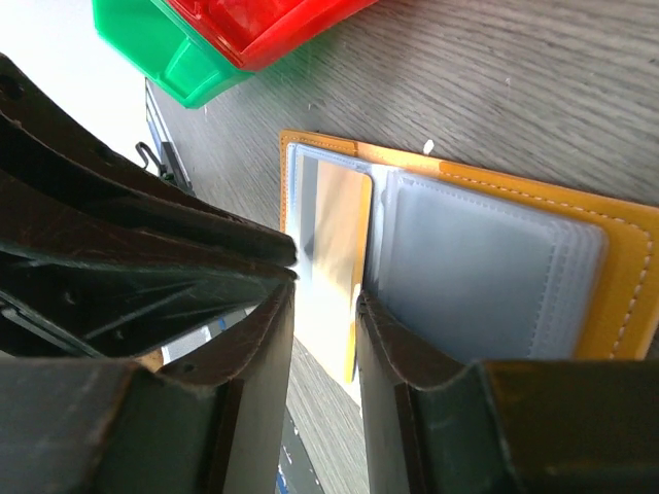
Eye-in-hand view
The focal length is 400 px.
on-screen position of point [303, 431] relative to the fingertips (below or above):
below
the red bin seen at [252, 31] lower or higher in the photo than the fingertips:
higher
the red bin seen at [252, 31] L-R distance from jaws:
2.4 cm to the left
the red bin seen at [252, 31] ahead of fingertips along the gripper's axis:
5.8 cm
